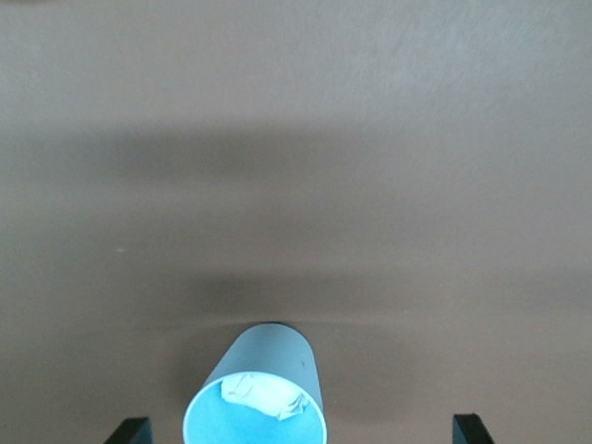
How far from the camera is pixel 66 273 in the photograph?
342mm

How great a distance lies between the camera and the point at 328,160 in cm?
30.9

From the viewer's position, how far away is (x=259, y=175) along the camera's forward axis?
1.035ft

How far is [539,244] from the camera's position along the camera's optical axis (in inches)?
12.19

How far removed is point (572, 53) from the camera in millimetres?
281

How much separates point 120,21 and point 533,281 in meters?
0.295

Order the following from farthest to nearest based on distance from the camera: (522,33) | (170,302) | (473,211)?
(170,302)
(473,211)
(522,33)

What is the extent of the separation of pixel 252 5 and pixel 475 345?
25.3 centimetres

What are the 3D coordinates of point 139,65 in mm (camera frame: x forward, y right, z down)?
(306, -90, -91)

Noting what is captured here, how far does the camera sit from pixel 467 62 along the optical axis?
28.8 cm

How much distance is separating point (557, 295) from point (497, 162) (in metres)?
0.098

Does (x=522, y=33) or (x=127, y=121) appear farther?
(x=127, y=121)

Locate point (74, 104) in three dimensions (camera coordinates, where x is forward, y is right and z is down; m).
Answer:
(0.315, -0.131, -0.069)

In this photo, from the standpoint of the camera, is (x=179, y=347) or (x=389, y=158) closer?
(x=389, y=158)

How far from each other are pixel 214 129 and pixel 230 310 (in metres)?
0.117

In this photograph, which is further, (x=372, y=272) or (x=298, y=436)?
(x=372, y=272)

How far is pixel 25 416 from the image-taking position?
1.223ft

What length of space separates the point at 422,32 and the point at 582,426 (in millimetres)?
288

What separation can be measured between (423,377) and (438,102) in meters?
0.182

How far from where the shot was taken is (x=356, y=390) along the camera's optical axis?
346 mm

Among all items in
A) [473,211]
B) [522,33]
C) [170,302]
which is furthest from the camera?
[170,302]

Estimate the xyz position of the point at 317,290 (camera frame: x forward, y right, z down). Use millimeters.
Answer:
(330, 14, 45)

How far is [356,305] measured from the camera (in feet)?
1.084
